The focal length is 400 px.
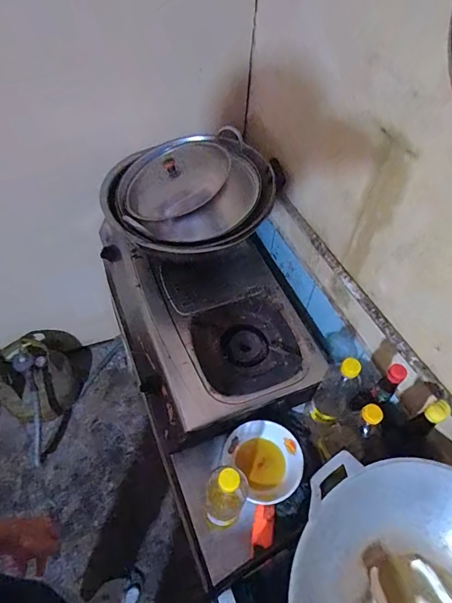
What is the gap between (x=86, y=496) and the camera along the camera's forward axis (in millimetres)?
1296

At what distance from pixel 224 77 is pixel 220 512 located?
1.148 metres

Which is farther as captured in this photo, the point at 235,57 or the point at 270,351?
the point at 235,57

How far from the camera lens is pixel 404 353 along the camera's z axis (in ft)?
2.442

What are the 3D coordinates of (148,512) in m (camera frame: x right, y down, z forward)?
(-0.247, 0.678, 1.283)

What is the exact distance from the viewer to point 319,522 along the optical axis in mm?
573

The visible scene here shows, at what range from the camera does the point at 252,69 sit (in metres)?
1.124

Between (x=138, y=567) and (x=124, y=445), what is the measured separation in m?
0.364

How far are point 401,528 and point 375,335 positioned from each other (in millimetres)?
359

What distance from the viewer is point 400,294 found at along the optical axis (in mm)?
743

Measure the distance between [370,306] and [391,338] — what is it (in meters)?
0.075

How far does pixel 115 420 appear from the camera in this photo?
1412 millimetres

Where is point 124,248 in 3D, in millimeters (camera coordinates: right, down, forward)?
(-259, -135, 1024)

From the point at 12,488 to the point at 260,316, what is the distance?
39.26 inches

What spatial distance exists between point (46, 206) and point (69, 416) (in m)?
0.736

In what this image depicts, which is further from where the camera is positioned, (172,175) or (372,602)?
(172,175)

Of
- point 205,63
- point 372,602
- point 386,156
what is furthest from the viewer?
point 205,63

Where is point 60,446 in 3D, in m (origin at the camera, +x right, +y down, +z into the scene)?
(-0.555, 0.487, 1.346)

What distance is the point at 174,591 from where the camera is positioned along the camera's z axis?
3.824ft

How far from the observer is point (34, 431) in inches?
53.04

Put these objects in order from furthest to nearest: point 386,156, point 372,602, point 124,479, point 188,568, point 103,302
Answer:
point 103,302, point 124,479, point 188,568, point 386,156, point 372,602

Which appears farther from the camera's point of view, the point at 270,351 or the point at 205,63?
the point at 205,63

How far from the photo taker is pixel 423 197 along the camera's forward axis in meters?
0.650
